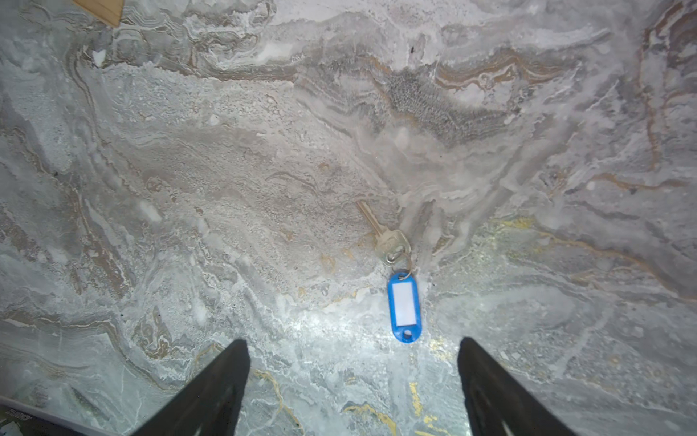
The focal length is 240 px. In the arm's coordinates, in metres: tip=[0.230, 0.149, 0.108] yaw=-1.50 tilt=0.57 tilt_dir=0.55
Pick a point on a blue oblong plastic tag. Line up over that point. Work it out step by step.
Blue oblong plastic tag: at (403, 293)
Going straight down, the gripper lands at: (383, 286)
Error right in the picture ≈ 0.015 m
Error up in the picture ≈ -0.002 m
Picture right, in the arm's axes = (cos(yaw), sin(yaw)) = (cos(-1.50), sin(-1.50)) = (0.071, -0.997)
Picture up, in the arm's axes = (-sin(yaw), cos(yaw)) = (0.997, 0.071)
Move = error right · picture right + error up · picture up = 0.015 · (0.071, -0.997) + (-0.002) · (0.997, 0.071) = (-0.001, -0.015) m
New position = tip + move = (0.230, 0.149) + (-0.001, -0.015) = (0.229, 0.134) m
Length of the move = √((-0.001)² + (-0.015)²) = 0.015 m
Already lined up (within 0.02 m)? 0.015 < 0.02, so yes
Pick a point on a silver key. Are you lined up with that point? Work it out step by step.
Silver key: at (393, 247)
Going straight down, the gripper lands at: (383, 286)
Error right in the picture ≈ 0.007 m
Error up in the picture ≈ 0.029 m
Picture right, in the arm's axes = (cos(yaw), sin(yaw)) = (cos(-1.50), sin(-1.50)) = (0.071, -0.997)
Picture up, in the arm's axes = (-sin(yaw), cos(yaw)) = (0.997, 0.071)
Move = error right · picture right + error up · picture up = 0.007 · (0.071, -0.997) + 0.029 · (0.997, 0.071) = (0.029, -0.005) m
New position = tip + move = (0.230, 0.149) + (0.029, -0.005) = (0.259, 0.144) m
Length of the move = √(0.029² + (-0.005)²) = 0.029 m
Lined up (within 0.02 m)? 0.029 ≥ 0.02, so no
